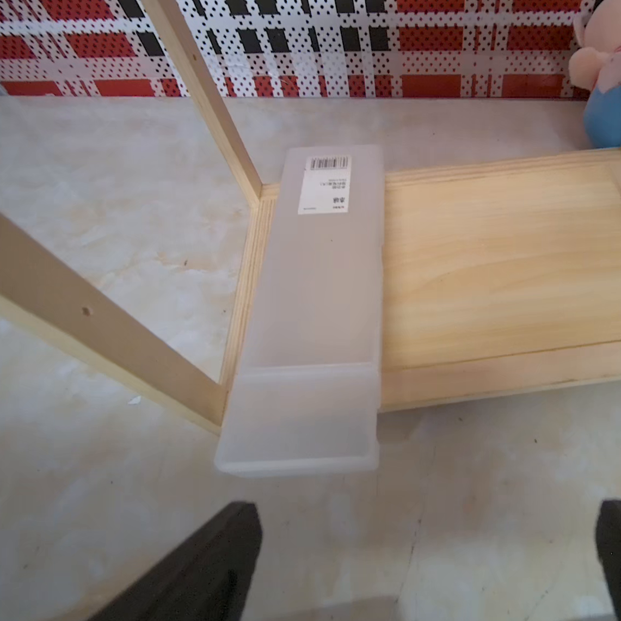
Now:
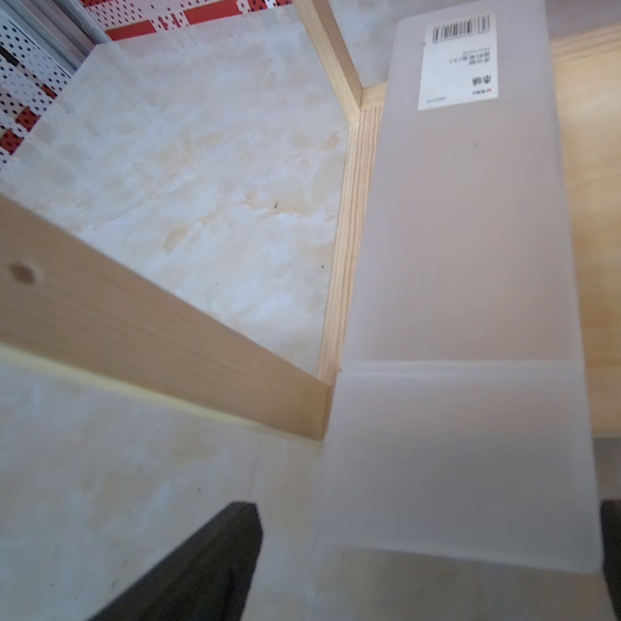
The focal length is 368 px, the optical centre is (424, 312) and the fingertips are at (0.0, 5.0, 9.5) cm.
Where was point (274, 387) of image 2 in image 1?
[192, 384]
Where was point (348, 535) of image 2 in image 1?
[238, 461]
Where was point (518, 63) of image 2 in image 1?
[362, 192]
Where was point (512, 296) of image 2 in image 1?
[344, 329]
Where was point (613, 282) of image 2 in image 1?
[411, 323]
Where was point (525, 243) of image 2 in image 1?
[354, 300]
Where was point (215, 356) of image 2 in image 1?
[159, 358]
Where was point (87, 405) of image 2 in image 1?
out of view
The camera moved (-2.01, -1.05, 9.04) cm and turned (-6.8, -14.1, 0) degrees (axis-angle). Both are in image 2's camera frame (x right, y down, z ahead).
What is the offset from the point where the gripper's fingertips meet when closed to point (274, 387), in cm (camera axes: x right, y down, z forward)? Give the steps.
Same point in image 1: (192, 384)
Lens distortion: small
Corrected for the turn = (192, 384) rotated by (6.8, 14.1, 0) degrees = (306, 334)
Disparity in y = 334 − 387 = -53 px
Pixels from centre = 334 − 312 = 22 px
Depth = (focal length × move down − pixels from centre × move ahead) / disparity = (368 × (-1.05) − 22 × 9.04) / (-53) = (-386.4 − 198.88) / (-53) = -585.28 / (-53) = 11.0 cm
Right of the camera = (x − centre x) × depth / focal length = (274 − 424) × 11.0 / 368 = -4.5 cm
Down from the camera = (y − centre y) × depth / focal length = (387 − 312) × 11.0 / 368 = 2.2 cm
Offset = (right, down, depth) − fingertips = (-4.5, 2.2, 11.0) − (0.0, 5.0, 9.5) = (-4.5, -2.8, 1.5) cm
If I closed now, would that point be between the fingertips? no
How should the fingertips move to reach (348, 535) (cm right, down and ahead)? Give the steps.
Same point in image 1: (238, 461)
Lens distortion: small
Corrected for the turn = (238, 461) rotated by (6.8, 14.1, 0) degrees = (346, 402)
Disparity in y = 402 − 535 = -133 px
Pixels from centre = 402 − 312 = 90 px
Depth = (focal length × move down − pixels from centre × move ahead) / disparity = (368 × (-1.05) − 90 × 9.04) / (-133) = (-386.4 − 813.6) / (-133) = -1200 / (-133) = 9.0 cm
Right of the camera ≈ -1.9 cm
Down from the camera ≈ 5.1 cm
Offset = (right, down, depth) − fingertips = (-1.9, 5.1, 9.0) − (0.0, 5.0, 9.5) = (-1.9, 0.1, -0.5) cm
If I closed now, would that point be between the fingertips? yes
